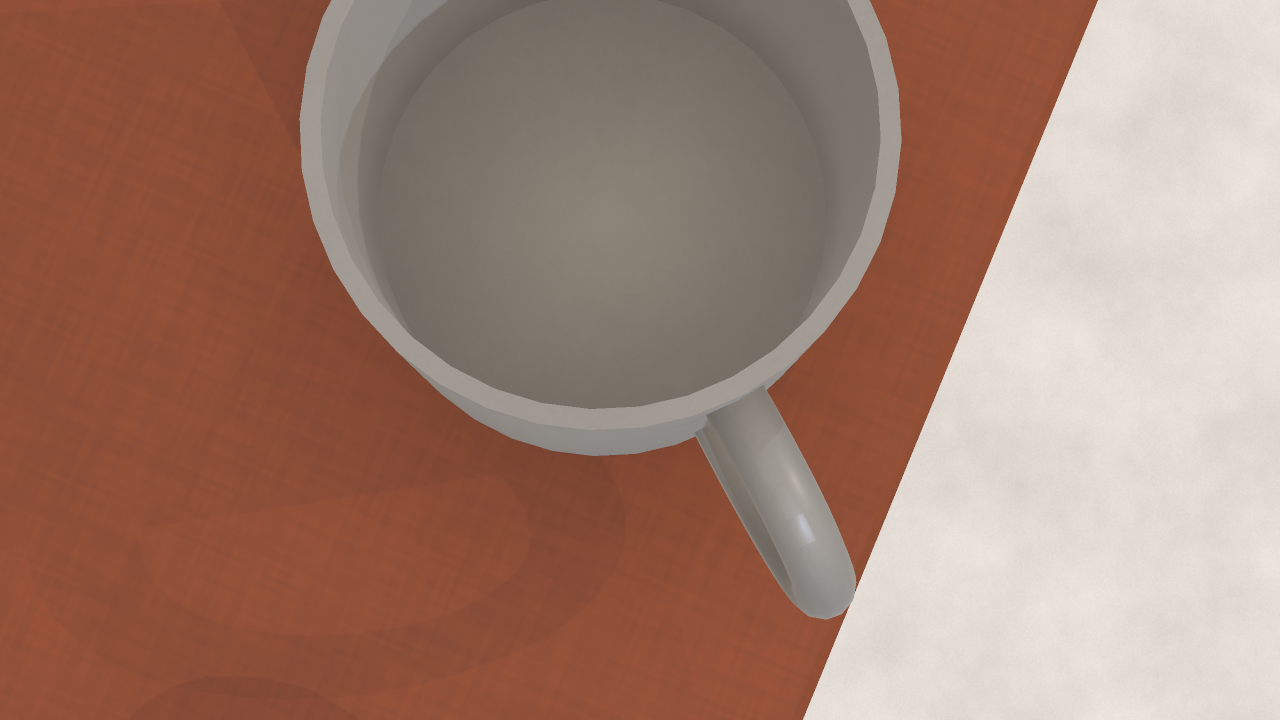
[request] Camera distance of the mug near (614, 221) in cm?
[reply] 45.6
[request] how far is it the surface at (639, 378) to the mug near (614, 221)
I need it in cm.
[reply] 2.9
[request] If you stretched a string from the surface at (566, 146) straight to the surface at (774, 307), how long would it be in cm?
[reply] 4.7
